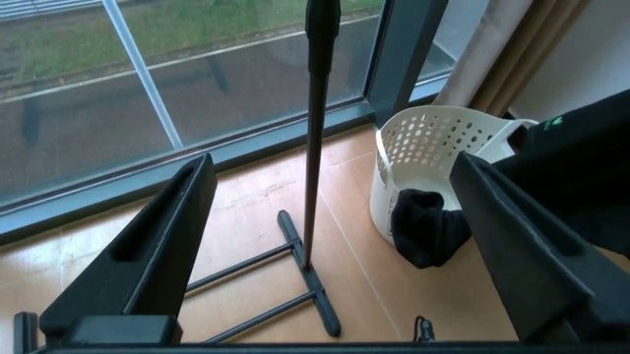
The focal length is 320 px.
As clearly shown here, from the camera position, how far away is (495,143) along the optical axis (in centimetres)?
94.8

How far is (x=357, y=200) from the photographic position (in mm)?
1150

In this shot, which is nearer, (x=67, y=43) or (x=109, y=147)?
(x=67, y=43)

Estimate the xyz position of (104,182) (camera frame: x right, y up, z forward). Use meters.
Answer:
(-0.708, -0.016, 1.089)

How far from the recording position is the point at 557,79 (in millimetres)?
1071

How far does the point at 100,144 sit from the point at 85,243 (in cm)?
31.8

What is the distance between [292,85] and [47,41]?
67.7cm

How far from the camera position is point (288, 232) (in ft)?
3.36

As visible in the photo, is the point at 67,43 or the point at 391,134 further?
the point at 391,134

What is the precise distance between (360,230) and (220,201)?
49.4 centimetres

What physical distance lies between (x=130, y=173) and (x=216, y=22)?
0.62 meters

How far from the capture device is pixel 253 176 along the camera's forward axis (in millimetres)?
1176

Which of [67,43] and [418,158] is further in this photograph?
[418,158]

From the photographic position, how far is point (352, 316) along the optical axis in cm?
92.1

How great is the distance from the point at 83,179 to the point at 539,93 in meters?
1.64

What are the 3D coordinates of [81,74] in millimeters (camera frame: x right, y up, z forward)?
(-589, 264, 812)

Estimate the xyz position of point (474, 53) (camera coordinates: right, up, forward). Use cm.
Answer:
(43.6, 33.3, 85.3)

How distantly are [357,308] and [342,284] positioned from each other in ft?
0.27

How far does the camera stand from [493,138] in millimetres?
949

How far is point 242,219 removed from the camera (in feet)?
3.55

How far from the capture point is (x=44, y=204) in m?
1.03
